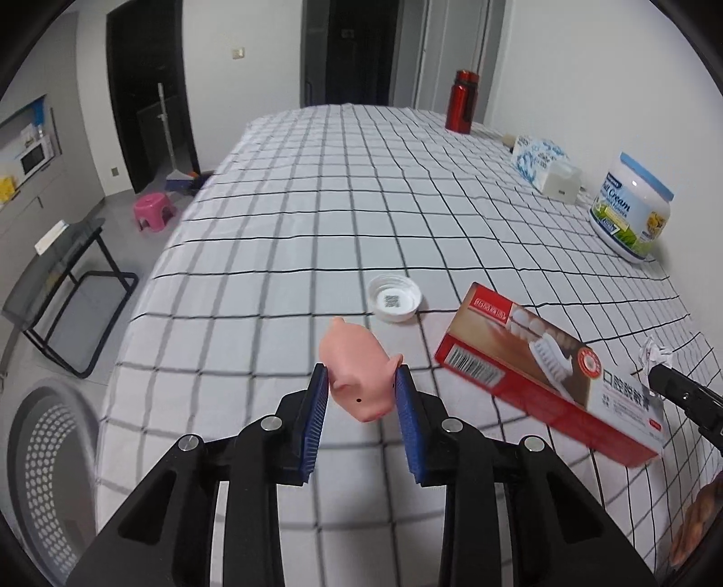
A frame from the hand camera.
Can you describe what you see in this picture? My gripper has a pink pig-like toy between its fingers above a white checked tablecloth, with a red box, a white round cap, a jar, a tissue pack and a red bottle on the table in an indoor room.
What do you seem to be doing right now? I seem to be picking up or holding a small pink toy with my gripper.
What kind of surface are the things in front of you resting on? They are on a long table covered with a white cloth that has a dark grid pattern.
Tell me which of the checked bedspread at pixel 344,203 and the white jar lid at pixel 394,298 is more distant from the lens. checked bedspread
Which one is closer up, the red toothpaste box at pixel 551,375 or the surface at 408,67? red toothpaste box at pixel 551,375
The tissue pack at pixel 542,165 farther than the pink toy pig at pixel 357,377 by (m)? 0.259
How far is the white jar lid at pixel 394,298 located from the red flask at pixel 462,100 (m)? 0.656
